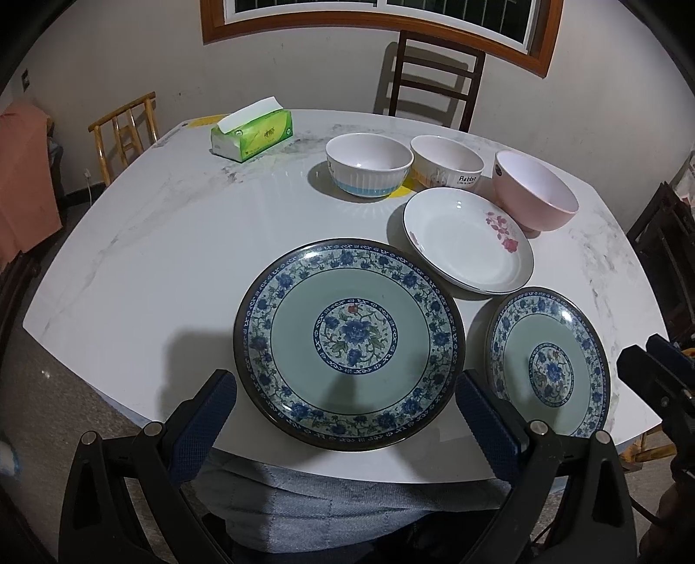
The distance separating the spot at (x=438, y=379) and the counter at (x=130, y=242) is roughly 43.1 centimeters.
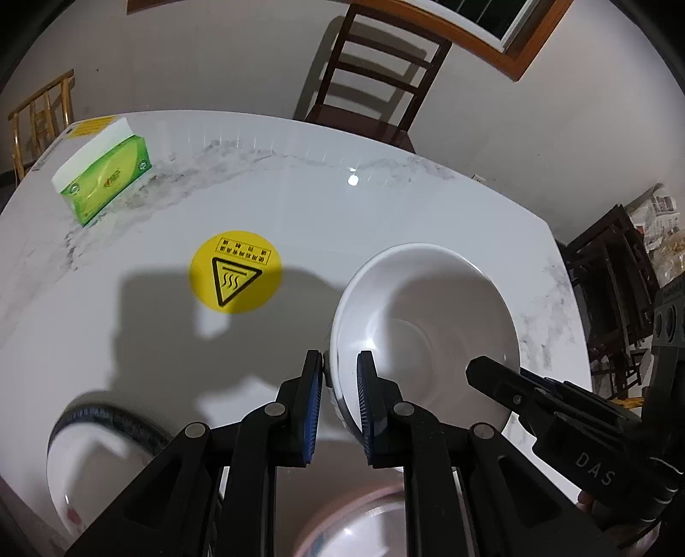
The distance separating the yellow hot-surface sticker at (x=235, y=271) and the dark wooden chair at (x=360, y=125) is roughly 73.5 centimeters.
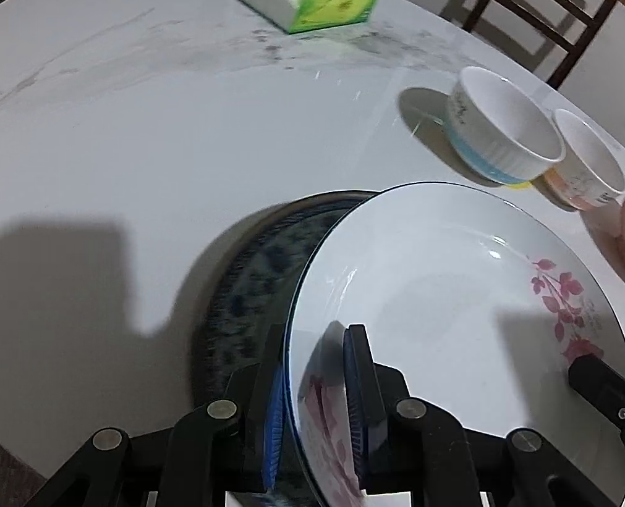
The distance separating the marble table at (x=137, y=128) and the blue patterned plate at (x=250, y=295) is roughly 14.8 centimeters.
